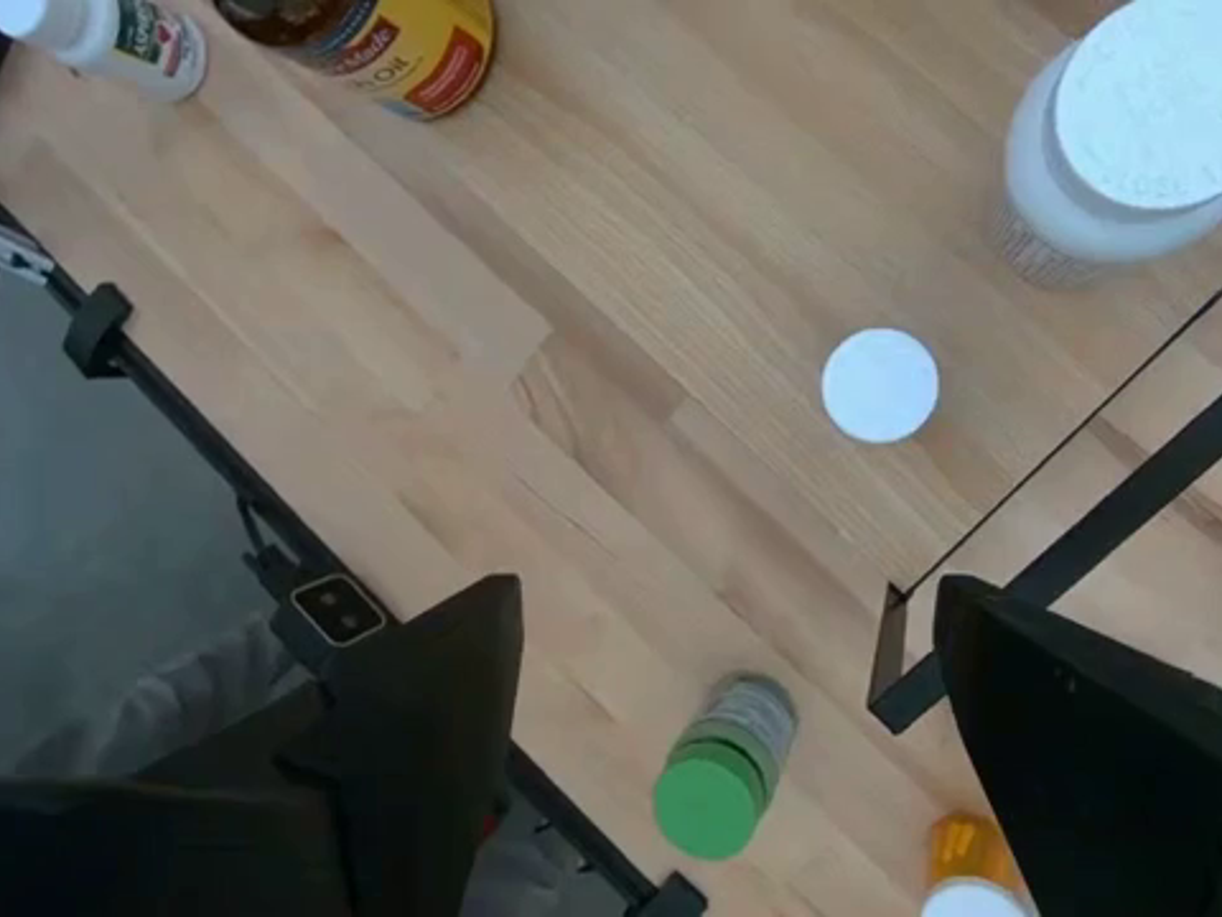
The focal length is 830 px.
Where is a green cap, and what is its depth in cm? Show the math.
Pixel: (709, 785)
Endpoints: (680, 849), (737, 753)
Size in the image = √((737 − 680)² + (849 − 753)²) = 112 px
True size ≈ 4.7 cm
Distance = focal length × true size ÷ size in the image = 830 × 4.7 ÷ 112 = 34.8 cm
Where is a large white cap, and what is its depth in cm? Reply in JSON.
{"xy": [1172, 103], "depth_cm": 19.5}
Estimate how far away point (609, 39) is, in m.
0.369
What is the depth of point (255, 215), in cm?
49.2
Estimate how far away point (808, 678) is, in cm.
41.9
